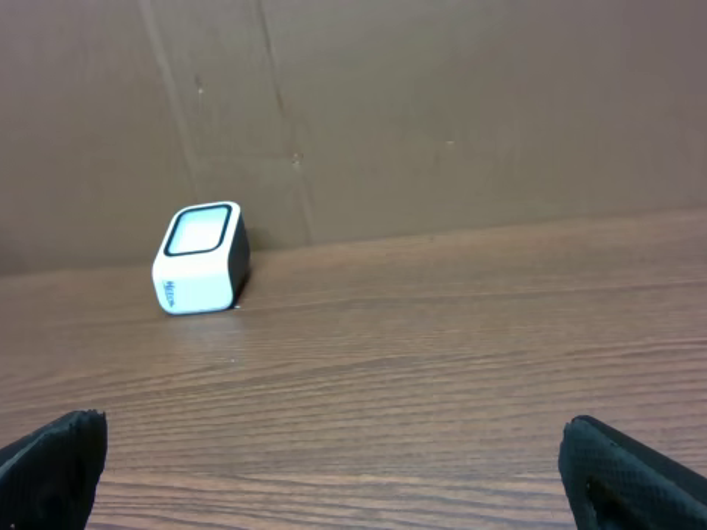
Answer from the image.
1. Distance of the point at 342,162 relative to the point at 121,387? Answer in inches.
14.0 in
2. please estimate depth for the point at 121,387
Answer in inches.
16.8 in
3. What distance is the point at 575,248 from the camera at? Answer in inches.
20.7 in
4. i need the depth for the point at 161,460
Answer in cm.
34.2 cm
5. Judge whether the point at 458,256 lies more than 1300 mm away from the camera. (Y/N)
N
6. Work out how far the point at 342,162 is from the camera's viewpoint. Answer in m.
0.600 m
